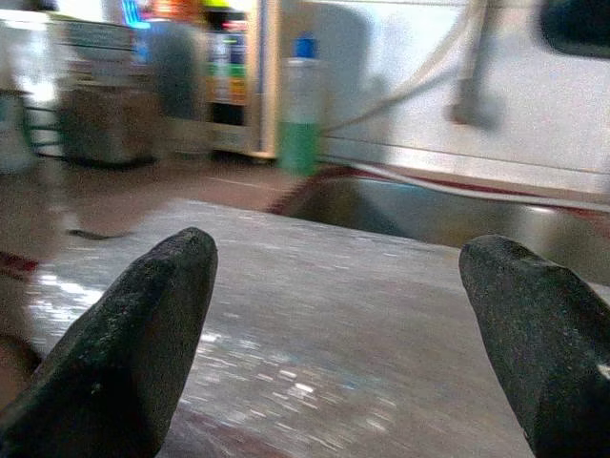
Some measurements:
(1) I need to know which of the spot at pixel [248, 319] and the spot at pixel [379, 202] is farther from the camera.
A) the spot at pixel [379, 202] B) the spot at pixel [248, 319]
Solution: A
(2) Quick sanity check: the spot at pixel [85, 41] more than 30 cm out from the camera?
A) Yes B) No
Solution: A
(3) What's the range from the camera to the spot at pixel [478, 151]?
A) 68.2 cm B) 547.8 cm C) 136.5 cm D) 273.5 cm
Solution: A
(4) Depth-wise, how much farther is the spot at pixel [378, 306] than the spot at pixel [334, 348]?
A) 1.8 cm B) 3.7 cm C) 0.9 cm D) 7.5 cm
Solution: B
